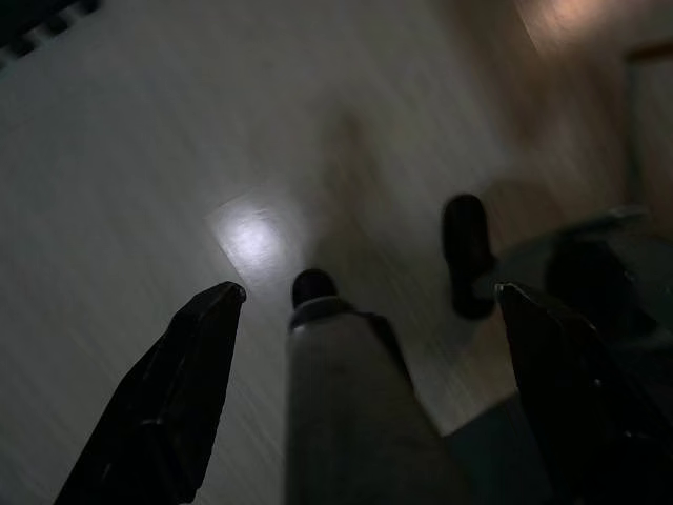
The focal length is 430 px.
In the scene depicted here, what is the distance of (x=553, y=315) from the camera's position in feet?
0.284

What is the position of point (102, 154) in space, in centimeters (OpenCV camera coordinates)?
(-32.7, -13.2, 58.9)

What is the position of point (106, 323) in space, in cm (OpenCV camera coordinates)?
(-33.3, 10.5, 60.9)

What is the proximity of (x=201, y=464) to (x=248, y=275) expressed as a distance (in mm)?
536

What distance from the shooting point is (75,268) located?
0.600m

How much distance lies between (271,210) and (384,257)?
0.173m

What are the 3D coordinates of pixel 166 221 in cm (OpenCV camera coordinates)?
(-24.3, -4.0, 60.1)

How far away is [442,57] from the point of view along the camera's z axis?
0.603 m

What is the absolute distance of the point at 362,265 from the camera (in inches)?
24.31

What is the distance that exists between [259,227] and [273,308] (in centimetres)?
12.1

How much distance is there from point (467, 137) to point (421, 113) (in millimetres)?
75

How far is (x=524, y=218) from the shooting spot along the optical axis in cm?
62.6

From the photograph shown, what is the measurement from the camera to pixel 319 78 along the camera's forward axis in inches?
23.32

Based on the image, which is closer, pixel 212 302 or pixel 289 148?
pixel 212 302

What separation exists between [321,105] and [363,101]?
0.060 m

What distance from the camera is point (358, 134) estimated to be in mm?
608

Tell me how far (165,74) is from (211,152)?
0.395 feet

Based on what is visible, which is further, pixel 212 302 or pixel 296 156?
pixel 296 156

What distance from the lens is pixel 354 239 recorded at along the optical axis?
24.17 inches

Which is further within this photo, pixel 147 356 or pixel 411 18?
pixel 411 18

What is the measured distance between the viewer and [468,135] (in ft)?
2.010
